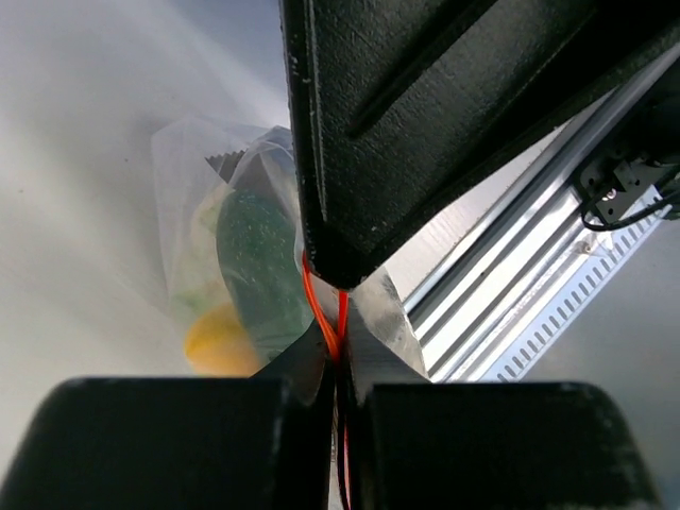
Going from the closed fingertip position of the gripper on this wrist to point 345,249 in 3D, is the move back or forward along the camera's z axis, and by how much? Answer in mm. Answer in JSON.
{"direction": "back", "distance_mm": 59}

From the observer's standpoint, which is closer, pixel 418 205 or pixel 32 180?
pixel 418 205

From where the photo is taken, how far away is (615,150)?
391 millimetres

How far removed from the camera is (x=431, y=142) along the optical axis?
0.078m

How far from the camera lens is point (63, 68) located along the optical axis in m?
0.268

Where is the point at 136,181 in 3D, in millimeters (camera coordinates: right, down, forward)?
(-147, -55, 292)

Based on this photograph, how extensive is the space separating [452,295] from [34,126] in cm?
34.3

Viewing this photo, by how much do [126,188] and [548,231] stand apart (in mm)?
365

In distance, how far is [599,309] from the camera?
429mm

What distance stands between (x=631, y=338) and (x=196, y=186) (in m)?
0.469

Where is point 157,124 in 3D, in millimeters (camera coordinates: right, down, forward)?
(-130, -94, 289)

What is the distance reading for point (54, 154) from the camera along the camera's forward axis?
10.86 inches

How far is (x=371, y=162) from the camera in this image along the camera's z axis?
0.079 metres

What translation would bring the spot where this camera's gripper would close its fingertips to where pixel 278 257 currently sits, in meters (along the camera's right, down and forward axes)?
(-0.033, -0.018, 0.077)

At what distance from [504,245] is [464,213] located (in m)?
0.053

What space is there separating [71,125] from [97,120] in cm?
1.6

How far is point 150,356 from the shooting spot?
1.037 ft

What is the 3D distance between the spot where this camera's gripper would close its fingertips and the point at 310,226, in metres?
0.068

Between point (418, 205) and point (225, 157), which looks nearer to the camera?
point (418, 205)

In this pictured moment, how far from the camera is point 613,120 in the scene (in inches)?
15.48

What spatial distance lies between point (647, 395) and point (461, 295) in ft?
0.936

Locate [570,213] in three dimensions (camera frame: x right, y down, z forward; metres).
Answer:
(0.219, -0.044, 0.399)

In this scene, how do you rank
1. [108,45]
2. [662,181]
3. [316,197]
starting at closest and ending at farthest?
[316,197] → [108,45] → [662,181]

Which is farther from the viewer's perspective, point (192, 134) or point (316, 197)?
point (192, 134)

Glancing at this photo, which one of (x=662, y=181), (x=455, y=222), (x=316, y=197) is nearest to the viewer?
(x=316, y=197)

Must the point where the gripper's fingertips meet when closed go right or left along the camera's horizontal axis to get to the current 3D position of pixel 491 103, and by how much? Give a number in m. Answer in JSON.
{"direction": "right", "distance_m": 0.029}

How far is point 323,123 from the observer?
7.4 cm
